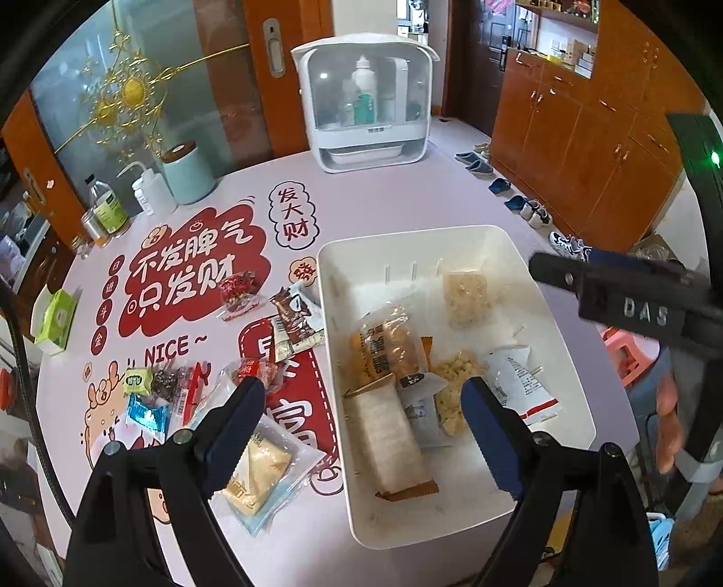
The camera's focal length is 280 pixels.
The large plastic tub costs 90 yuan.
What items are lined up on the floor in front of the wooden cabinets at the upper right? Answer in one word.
Shoes
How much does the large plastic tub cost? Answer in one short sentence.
It costs 90 yuan.
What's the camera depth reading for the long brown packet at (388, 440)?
24.4cm.
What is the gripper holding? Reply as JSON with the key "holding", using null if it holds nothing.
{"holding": null}
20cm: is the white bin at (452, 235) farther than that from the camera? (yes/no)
Yes.
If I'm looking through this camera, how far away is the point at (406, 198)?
49.9cm.
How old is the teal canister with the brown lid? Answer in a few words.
Can't tell from the photo.
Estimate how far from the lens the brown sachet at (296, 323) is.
33.4cm.
